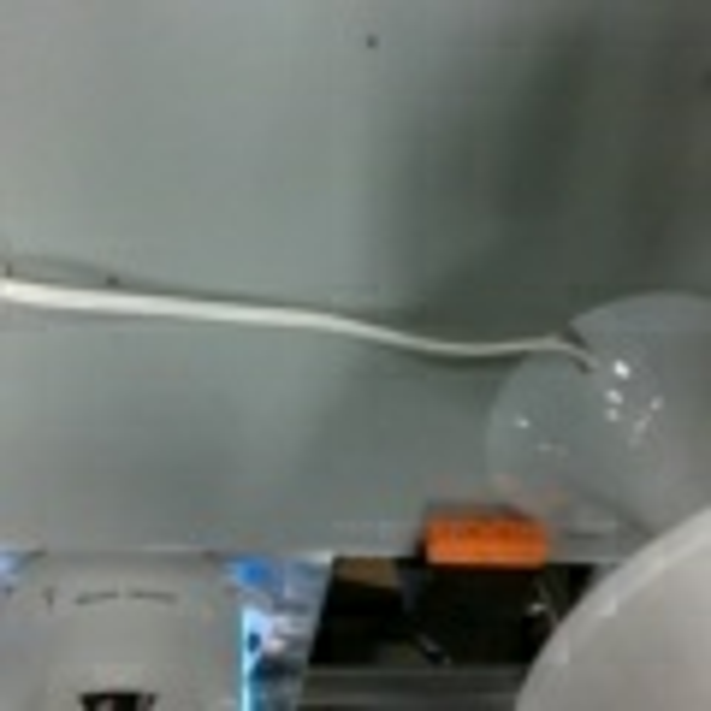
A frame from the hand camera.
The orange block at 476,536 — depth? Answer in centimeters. 42.2 cm
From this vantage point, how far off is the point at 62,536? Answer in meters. 0.388 m
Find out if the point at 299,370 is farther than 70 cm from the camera nope
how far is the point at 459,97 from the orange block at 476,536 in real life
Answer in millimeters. 203 mm
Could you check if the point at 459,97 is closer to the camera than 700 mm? yep
